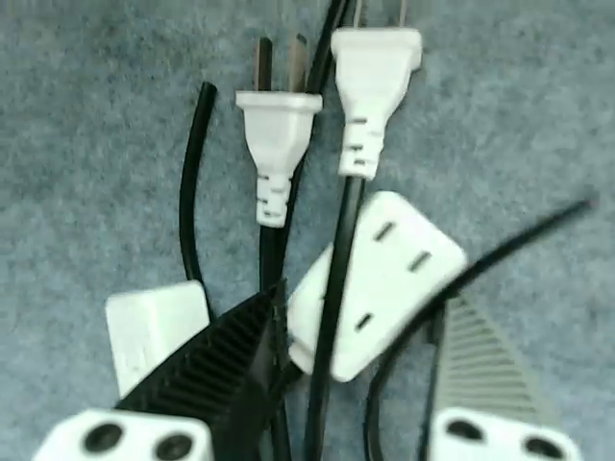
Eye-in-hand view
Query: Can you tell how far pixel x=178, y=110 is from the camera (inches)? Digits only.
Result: 5.5
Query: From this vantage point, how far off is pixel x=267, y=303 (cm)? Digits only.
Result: 12.0
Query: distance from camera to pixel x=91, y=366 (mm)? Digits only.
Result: 156
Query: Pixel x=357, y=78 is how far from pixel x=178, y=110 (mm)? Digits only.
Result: 60
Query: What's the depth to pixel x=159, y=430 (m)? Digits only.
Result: 0.073
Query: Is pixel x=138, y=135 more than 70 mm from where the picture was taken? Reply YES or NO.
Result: YES
